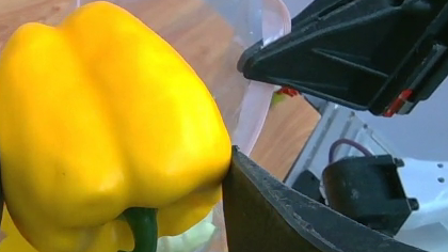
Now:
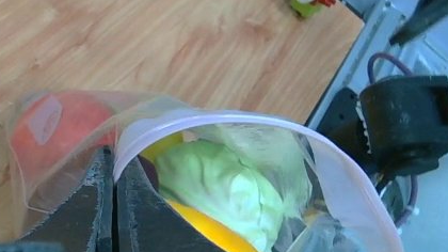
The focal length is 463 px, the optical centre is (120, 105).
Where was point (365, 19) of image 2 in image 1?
[321, 112]
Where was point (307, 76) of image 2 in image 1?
[273, 157]
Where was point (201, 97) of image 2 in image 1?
hidden
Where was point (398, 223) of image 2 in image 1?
out of view
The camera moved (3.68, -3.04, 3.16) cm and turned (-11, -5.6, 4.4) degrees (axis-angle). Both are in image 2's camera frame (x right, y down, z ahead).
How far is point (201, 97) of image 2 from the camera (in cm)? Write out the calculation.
In image 1: hidden, so can't triangulate
Depth by eye ~ 51.3 cm
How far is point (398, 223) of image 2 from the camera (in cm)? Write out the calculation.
In image 1: out of view, so can't triangulate
Depth by eye ~ 52.2 cm
